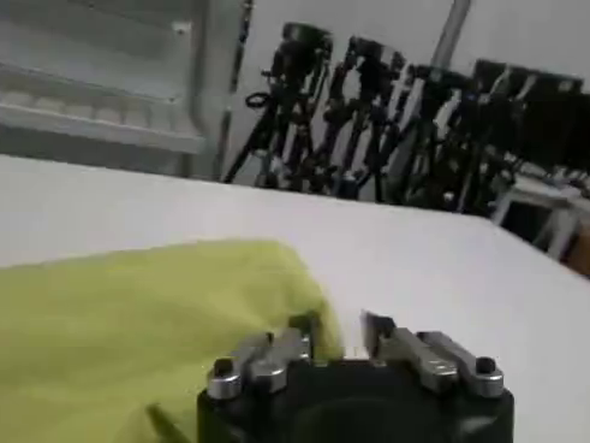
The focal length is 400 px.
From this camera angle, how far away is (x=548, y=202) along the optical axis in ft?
4.80

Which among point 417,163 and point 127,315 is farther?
point 417,163

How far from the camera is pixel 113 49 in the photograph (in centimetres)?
115.8

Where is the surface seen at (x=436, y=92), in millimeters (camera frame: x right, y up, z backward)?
(494, 449, -1353)

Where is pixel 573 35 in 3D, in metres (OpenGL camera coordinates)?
(1.420, 0.946, -1.932)

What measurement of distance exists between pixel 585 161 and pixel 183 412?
200.7 cm

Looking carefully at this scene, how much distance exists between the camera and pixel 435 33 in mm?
1732

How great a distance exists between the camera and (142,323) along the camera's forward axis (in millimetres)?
237

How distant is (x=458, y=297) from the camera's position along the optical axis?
0.43 meters

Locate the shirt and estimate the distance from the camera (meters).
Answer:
[102,326], 0.230 meters

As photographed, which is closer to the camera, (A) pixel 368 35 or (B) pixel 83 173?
(B) pixel 83 173

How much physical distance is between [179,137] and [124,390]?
2.604ft

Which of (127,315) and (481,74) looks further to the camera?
(481,74)

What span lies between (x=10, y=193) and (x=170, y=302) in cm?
24.7

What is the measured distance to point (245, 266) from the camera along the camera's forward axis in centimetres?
27.8

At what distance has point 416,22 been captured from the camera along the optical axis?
1.68 meters

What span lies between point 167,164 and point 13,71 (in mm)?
440

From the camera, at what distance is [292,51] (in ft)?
3.65
